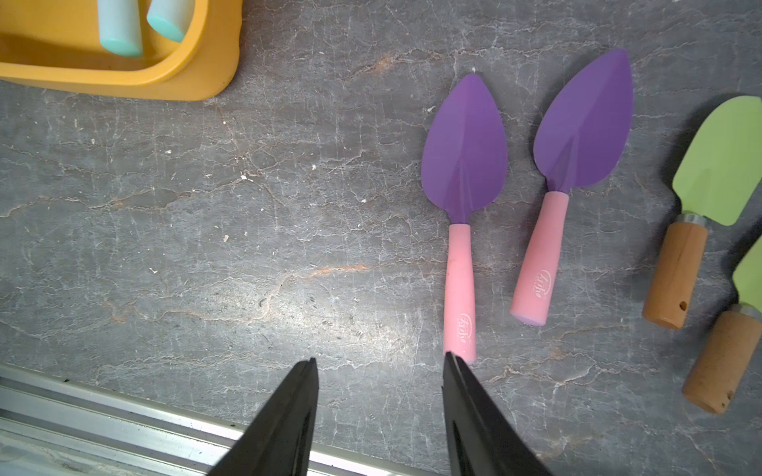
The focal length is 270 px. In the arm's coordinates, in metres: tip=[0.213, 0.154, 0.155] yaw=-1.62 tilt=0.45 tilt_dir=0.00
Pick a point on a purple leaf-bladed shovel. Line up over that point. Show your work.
Purple leaf-bladed shovel: at (464, 152)
Going straight down, the gripper lands at: (380, 289)
Error right in the image: about 0.070 m
Error up in the image: about 0.113 m
Image right, in the arm's axes = (cos(yaw), sin(yaw)) = (cos(-1.62), sin(-1.62)) = (-0.049, -0.999)
Image up, in the arm's axes = (-sin(yaw), cos(yaw)) = (0.999, -0.049)
Move = error right * image right + error up * image up = 0.070 * (-0.049, -0.999) + 0.113 * (0.999, -0.049) = (0.109, -0.075) m
Target = tip + move = (0.213, 0.154) + (0.109, -0.075) = (0.322, 0.079) m
Length of the move = sqrt(0.109^2 + (-0.075)^2) = 0.132 m
Already lined up (within 0.02 m)? 0.132 >= 0.02, so no
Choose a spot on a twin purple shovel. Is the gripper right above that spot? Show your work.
Twin purple shovel: at (586, 123)
Going straight down, the gripper lands at: (380, 289)
Error right in the image: about 0.171 m
Error up in the image: about 0.136 m
Image right, in the arm's axes = (cos(yaw), sin(yaw)) = (cos(-1.62), sin(-1.62)) = (-0.049, -0.999)
Image up, in the arm's axes = (-sin(yaw), cos(yaw)) = (0.999, -0.049)
Move = error right * image right + error up * image up = 0.171 * (-0.049, -0.999) + 0.136 * (0.999, -0.049) = (0.127, -0.177) m
Target = tip + move = (0.213, 0.154) + (0.127, -0.177) = (0.340, -0.023) m
Length of the move = sqrt(0.127^2 + (-0.177)^2) = 0.218 m
Lined up (within 0.02 m)? 0.218 >= 0.02, so no
